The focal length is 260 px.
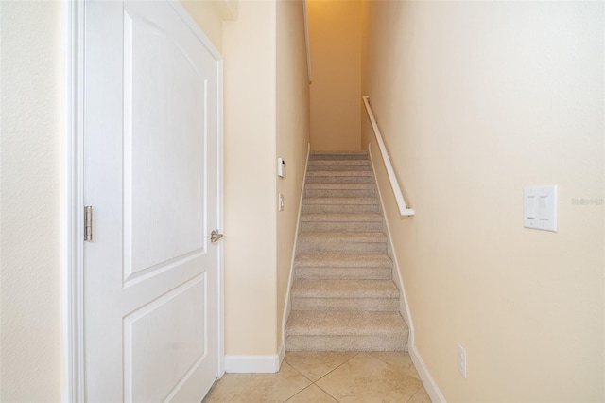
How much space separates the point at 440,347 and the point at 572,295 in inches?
34.3

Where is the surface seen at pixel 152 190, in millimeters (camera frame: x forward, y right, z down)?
(1011, -590, -43)

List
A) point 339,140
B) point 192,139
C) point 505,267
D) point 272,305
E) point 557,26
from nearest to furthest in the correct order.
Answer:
point 557,26 → point 505,267 → point 192,139 → point 272,305 → point 339,140

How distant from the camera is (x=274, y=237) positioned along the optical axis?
5.35ft

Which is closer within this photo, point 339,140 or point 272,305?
point 272,305

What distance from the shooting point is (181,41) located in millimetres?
1182

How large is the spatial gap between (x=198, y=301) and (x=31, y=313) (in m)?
0.79

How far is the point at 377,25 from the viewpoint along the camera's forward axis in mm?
3037

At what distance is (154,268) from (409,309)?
1.61 meters

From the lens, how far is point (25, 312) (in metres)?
0.58

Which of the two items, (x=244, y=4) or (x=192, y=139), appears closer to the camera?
(x=192, y=139)

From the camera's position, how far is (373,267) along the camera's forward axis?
2.22 m

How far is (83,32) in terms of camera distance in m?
0.72

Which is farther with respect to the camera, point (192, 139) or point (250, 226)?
point (250, 226)

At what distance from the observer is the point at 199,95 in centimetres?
136

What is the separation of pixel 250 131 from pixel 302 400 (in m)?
1.59

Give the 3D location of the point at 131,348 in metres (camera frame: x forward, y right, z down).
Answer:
(0.91, -0.60, 0.52)

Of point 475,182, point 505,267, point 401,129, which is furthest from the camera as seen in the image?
point 401,129

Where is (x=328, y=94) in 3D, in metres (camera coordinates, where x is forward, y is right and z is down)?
(4.65, 0.47, -1.95)

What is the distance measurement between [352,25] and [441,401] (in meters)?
5.25

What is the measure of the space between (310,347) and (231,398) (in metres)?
0.60

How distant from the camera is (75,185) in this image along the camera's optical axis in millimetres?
695

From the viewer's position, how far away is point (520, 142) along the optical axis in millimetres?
781
